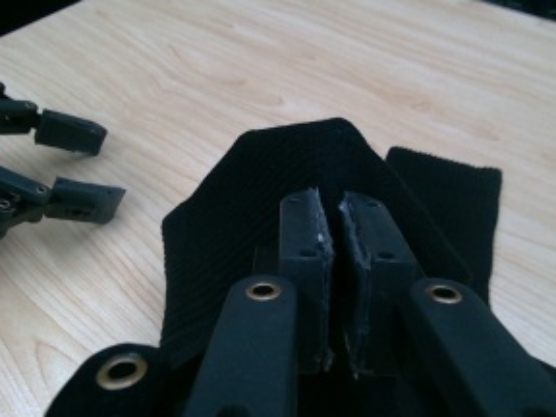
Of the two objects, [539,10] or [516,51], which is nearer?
[516,51]

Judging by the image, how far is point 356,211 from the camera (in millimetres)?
92

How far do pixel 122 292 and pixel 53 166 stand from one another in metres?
0.125

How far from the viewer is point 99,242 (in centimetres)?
25.4

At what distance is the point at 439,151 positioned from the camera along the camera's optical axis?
279 mm

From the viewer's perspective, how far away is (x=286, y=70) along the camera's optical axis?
352 mm

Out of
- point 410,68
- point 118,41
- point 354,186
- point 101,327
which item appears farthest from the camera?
point 118,41

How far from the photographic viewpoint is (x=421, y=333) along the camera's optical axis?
0.206 feet

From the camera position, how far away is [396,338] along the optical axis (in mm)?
73

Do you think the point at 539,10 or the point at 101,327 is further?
the point at 539,10

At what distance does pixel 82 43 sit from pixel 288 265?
1.360ft

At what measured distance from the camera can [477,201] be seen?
248 millimetres

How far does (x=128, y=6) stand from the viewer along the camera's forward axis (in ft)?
1.466

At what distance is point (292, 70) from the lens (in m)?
0.351

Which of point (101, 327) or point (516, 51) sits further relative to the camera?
point (516, 51)

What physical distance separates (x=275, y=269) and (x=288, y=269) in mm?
11

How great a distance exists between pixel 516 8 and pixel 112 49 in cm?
144.8

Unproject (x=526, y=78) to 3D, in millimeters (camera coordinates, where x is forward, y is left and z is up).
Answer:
(322, -196, 103)

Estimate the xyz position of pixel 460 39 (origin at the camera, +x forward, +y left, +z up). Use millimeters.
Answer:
(364, -161, 149)

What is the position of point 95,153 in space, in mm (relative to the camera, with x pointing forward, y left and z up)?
(298, 127, 38)

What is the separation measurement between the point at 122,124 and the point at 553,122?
1.032ft

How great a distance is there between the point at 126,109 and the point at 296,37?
0.539 feet

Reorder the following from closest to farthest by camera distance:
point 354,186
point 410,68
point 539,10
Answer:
point 354,186 < point 410,68 < point 539,10
